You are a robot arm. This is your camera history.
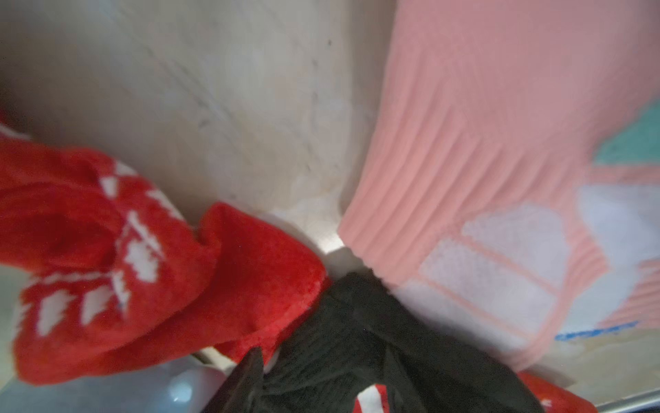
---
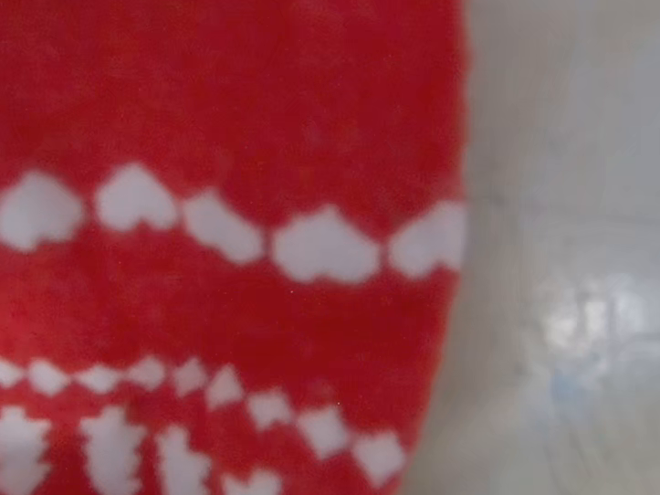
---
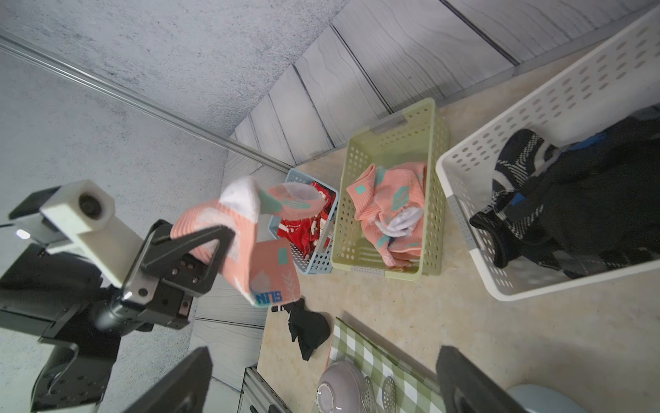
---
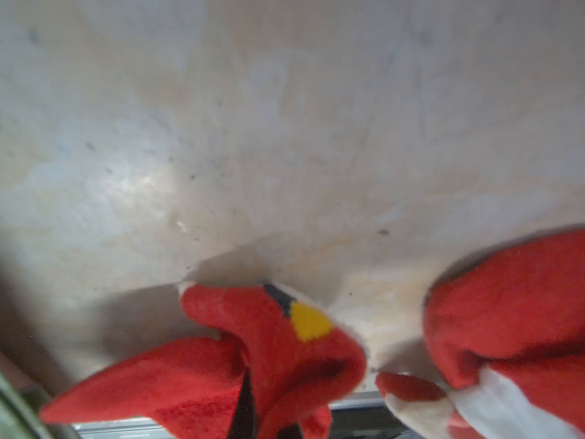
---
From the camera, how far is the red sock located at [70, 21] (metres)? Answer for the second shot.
0.061
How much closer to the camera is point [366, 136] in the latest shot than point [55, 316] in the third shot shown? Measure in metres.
0.164
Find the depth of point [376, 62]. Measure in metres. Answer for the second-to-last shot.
0.457
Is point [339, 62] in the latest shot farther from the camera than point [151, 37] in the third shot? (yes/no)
No.
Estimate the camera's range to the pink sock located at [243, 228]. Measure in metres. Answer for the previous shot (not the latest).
0.206
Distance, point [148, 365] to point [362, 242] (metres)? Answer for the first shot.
0.092
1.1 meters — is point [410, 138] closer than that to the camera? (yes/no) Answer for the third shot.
Yes.
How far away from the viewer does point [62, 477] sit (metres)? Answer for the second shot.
0.076
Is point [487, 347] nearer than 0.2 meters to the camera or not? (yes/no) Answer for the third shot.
No.
